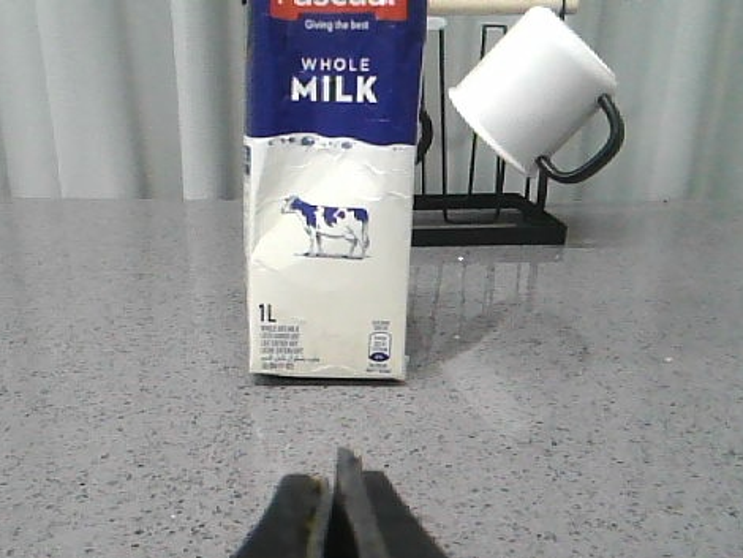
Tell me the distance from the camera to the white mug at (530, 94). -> Roughly 528 millimeters.
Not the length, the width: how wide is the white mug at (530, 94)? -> Best guess: 111 millimeters.
